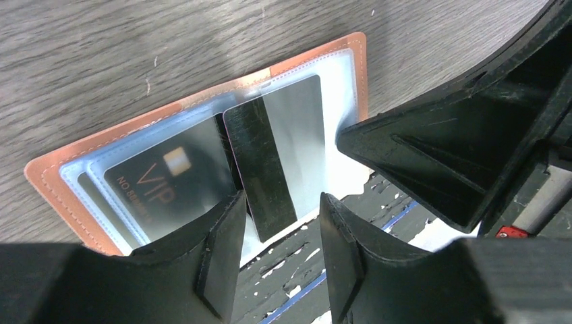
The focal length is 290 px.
Best lateral move for the gripper to line up with the black VIP card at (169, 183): left.
Side of the gripper the card holder at (243, 136) is on (as seen in the image): left
